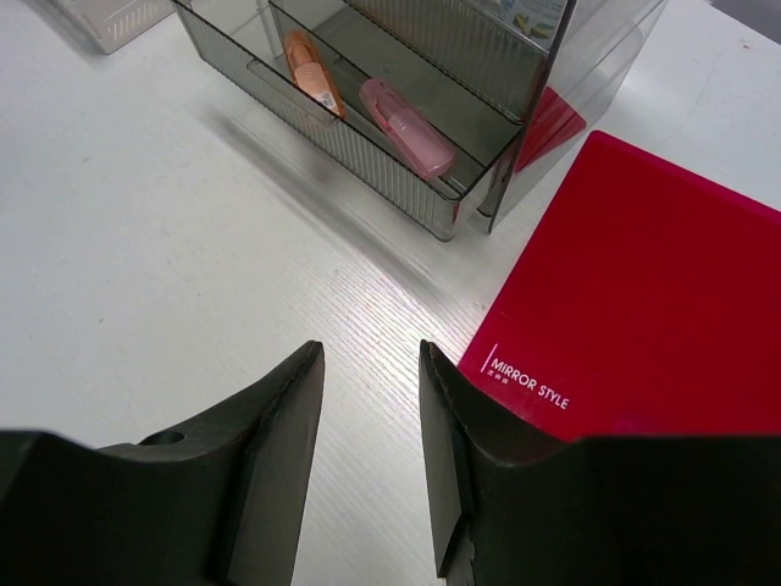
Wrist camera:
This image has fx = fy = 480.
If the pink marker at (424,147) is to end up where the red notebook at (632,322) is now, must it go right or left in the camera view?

right

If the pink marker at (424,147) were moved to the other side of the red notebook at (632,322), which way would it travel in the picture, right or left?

right

